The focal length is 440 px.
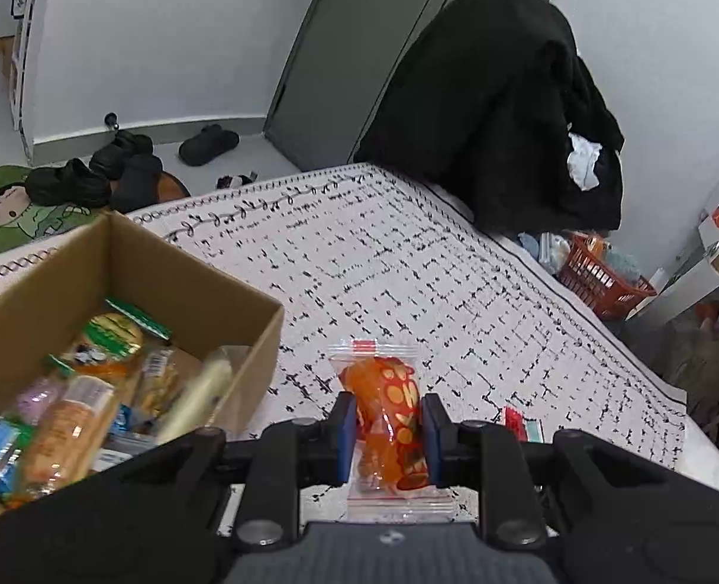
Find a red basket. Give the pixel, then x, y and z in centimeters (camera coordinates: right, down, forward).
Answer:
[602,277], at (36.1, -2.3, 58.7)

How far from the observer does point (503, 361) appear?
1.430 feet

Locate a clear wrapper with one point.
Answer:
[386,413]

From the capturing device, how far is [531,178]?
62.0cm

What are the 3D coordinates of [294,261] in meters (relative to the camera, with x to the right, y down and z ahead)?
(-0.065, -0.030, 0.438)

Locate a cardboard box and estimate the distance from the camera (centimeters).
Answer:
(205, 283), 26.7 centimeters

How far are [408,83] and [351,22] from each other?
806 mm

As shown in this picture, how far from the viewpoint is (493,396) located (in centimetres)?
39.6

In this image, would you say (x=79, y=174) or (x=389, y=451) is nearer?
(x=389, y=451)

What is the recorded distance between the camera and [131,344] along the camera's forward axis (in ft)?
0.903

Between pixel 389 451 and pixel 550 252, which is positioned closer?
pixel 389 451

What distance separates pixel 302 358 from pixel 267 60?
135.4 cm

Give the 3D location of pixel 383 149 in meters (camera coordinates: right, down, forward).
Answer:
(0.034, -0.214, 0.636)

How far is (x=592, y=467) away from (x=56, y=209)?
3.891 ft

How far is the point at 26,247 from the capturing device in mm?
308

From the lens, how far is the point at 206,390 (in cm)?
25.3

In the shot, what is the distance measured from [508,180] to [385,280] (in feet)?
0.876

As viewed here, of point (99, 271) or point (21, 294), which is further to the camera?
point (99, 271)

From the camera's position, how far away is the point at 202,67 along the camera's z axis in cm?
120.7

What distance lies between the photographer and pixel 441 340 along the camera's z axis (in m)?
0.427
